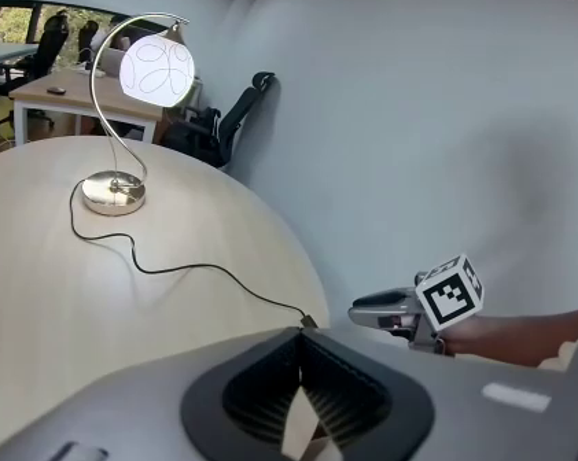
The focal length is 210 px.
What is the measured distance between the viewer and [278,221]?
695mm

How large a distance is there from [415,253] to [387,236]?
12.2 centimetres

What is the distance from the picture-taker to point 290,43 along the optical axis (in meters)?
1.282

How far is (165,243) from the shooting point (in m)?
0.404

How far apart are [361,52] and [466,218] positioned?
93.4 centimetres

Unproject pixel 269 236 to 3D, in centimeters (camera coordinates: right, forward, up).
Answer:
(-5.7, 60.9, -1.8)

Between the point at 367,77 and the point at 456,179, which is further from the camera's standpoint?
the point at 367,77

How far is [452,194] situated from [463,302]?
20.98 inches

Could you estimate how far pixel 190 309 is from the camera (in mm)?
331

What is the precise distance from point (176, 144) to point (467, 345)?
5.982 feet

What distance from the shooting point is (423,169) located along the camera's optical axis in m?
0.645

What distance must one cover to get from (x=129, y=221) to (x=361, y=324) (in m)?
0.500

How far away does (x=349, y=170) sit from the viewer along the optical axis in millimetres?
889

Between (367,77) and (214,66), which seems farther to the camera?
(214,66)

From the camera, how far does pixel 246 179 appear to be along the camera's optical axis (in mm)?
1606

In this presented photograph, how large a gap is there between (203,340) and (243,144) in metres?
1.685

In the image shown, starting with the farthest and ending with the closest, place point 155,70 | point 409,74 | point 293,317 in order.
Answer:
1. point 409,74
2. point 293,317
3. point 155,70

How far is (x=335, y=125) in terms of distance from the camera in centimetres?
95.6

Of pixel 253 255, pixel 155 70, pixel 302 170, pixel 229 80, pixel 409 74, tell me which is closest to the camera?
pixel 155 70

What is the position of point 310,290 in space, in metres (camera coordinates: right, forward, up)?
(0.057, 0.524, -0.155)

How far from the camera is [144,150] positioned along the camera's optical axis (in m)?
0.611

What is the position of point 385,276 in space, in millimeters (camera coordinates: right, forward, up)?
(368, 742, -177)

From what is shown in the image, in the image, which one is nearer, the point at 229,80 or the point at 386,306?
the point at 386,306
